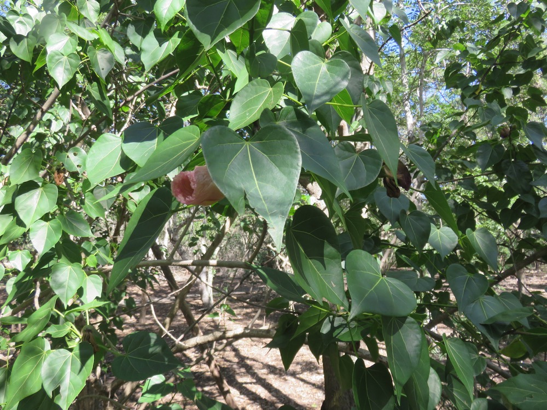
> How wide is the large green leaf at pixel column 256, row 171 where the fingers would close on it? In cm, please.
10.2 centimeters
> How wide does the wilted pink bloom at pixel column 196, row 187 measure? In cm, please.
4.6 centimeters
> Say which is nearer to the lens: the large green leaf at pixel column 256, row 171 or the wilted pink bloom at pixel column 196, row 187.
The large green leaf
